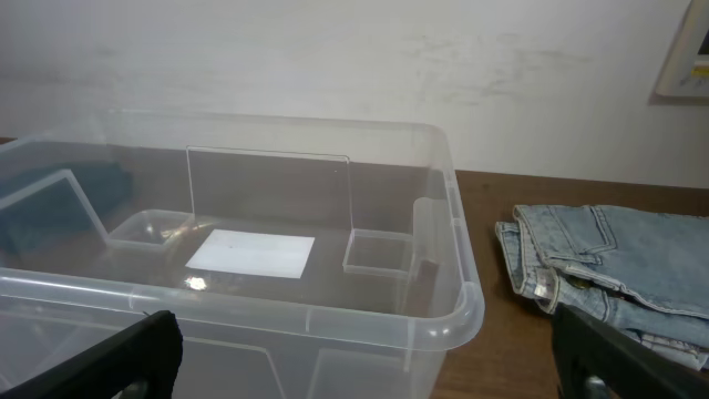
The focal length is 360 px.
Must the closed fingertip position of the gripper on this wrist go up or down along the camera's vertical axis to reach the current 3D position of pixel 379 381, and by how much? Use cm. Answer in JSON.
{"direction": "down", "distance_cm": 6.3}

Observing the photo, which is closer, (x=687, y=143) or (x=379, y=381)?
(x=379, y=381)

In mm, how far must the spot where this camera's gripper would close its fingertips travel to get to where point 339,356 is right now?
91

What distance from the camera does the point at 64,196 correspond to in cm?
35.5

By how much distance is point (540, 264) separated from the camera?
35.4 centimetres

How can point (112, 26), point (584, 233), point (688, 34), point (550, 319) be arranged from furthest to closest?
1. point (112, 26)
2. point (688, 34)
3. point (584, 233)
4. point (550, 319)

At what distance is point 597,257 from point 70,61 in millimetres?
852

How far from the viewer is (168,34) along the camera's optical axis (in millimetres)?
587

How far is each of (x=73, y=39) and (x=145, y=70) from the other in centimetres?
13.3

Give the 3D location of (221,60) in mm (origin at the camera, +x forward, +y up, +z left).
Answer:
(593, 228, 216)

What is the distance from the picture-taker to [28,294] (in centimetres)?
17.7

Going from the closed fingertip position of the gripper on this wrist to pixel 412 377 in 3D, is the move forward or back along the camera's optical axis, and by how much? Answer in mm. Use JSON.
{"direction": "forward", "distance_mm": 86}

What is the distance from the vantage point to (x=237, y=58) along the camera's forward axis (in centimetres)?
58.6

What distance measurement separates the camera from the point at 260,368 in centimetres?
20.0

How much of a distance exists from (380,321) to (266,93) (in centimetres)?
53.4

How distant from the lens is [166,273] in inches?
14.46

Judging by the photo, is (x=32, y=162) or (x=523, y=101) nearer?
(x=32, y=162)

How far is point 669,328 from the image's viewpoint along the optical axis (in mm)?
266

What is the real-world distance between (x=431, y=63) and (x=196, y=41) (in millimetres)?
381

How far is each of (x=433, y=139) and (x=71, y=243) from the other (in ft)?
1.256

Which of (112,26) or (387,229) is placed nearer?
(387,229)

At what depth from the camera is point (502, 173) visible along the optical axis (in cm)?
60.0

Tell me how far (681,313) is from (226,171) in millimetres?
446

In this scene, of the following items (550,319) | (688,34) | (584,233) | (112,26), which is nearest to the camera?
(550,319)

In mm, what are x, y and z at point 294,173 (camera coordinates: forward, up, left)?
(419, 29, 66)

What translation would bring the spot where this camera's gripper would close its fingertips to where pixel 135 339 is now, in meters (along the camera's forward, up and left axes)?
(-0.021, 0.005, 0.045)

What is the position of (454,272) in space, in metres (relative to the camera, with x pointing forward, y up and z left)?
(0.184, -0.038, -0.053)
